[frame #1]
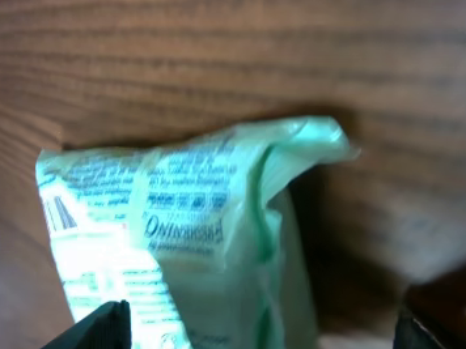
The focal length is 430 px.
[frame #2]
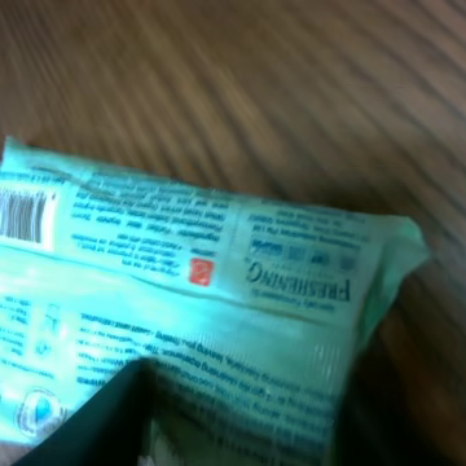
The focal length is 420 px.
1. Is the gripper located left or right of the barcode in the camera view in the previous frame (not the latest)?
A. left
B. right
B
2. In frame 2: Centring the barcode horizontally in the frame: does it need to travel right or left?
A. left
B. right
B
